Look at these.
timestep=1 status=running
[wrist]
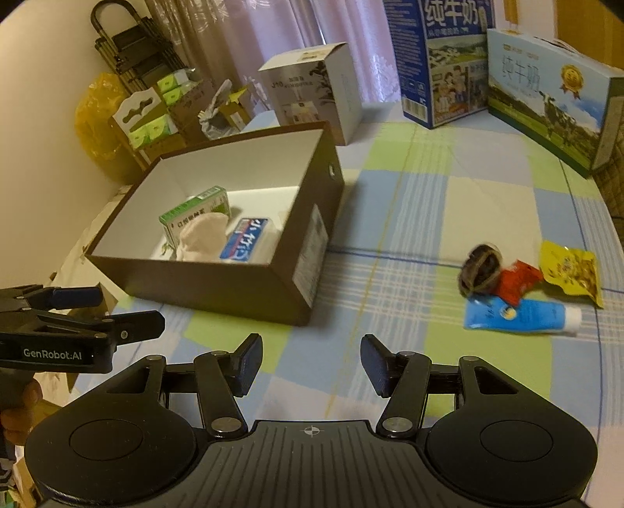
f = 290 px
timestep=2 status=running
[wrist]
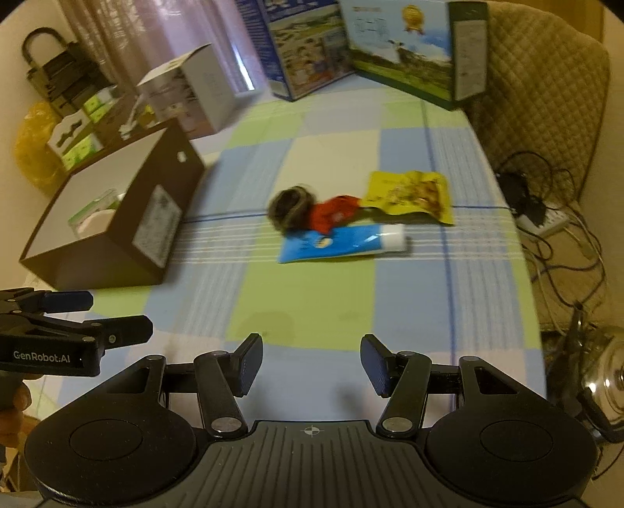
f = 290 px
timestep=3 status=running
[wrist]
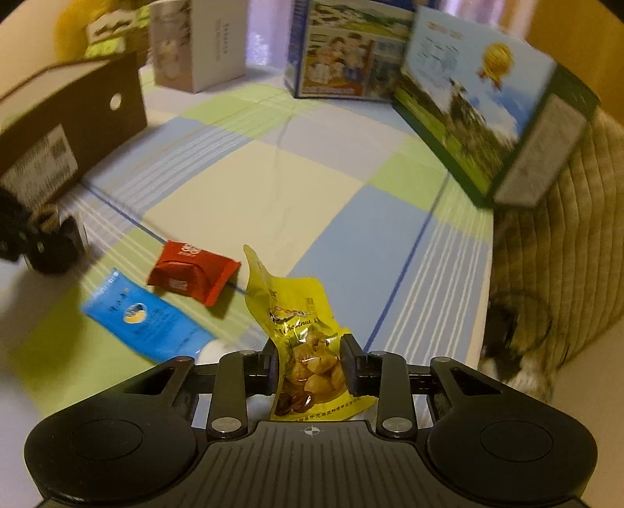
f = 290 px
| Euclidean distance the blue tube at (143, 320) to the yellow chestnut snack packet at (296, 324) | 0.108 m |
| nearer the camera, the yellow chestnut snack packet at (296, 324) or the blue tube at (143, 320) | the yellow chestnut snack packet |
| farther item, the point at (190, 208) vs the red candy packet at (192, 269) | the point at (190, 208) |
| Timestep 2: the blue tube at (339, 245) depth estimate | 0.300 m |
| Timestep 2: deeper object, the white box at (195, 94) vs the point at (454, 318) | the white box at (195, 94) |
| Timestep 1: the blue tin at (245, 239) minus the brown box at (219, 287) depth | 0.092 m |
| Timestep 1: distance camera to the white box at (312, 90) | 0.427 m |
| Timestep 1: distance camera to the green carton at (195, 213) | 0.403 m |
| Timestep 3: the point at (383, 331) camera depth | 0.193 m |
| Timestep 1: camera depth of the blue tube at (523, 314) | 0.240 m |
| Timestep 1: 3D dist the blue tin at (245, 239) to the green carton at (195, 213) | 0.099 m |
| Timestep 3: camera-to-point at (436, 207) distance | 0.280 m |
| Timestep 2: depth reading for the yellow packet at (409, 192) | 0.305 m |
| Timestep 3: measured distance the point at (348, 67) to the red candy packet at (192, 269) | 0.393 m |
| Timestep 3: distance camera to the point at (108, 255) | 0.200 m |
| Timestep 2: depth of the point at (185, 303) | 0.324 m |
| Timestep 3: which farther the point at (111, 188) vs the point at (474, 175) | the point at (474, 175) |
